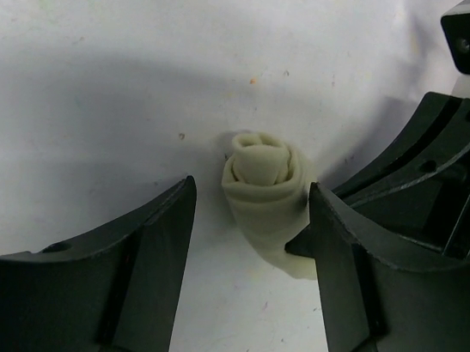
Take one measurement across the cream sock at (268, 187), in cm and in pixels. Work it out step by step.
True size ~ 6.5 cm
Opposite edges: (268, 135), (268, 262)
Apparent size = 262 - 135 = 127 px
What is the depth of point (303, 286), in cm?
22.4
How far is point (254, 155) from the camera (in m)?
0.148
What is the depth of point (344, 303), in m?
0.083
